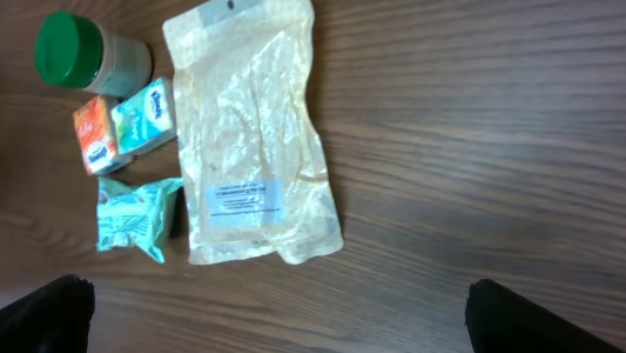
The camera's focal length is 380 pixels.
Tell me how wide the label at pixel (244, 204) is. Tell me briefly.
0.031 m wide.
How much is the width of the green-lidded jar at pixel (93, 60)? Tell me briefly.
Approximately 0.058 m.
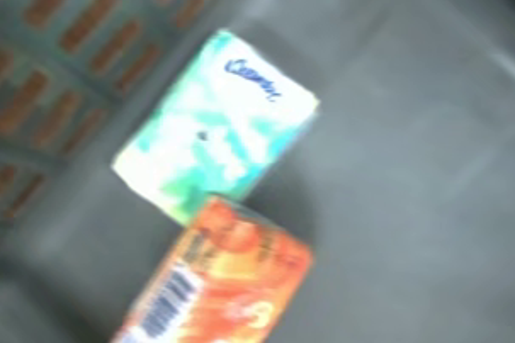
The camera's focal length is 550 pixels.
Tell me how wide the crinkled green plastic packet at pixel (228, 119) is. Tell me briefly.
0.051 m wide.
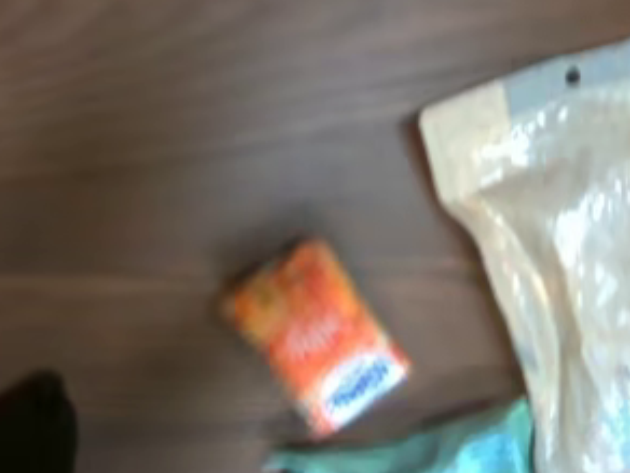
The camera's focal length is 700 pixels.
Tell me how wide the orange packet at pixel (298, 314) is. Tell me briefly.
0.045 m wide.
